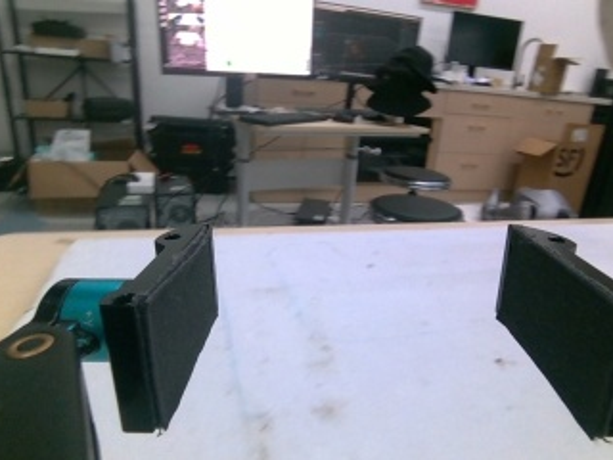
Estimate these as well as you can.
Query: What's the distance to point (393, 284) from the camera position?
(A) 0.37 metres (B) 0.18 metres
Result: (A) 0.37 metres
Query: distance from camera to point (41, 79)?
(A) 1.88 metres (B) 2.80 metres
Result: (B) 2.80 metres
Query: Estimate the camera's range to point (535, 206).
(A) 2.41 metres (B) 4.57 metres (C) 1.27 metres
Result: (A) 2.41 metres
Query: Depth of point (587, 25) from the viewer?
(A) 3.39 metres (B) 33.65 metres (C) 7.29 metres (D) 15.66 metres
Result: (A) 3.39 metres
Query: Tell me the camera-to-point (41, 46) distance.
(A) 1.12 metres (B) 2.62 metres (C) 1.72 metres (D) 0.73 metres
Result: (B) 2.62 metres
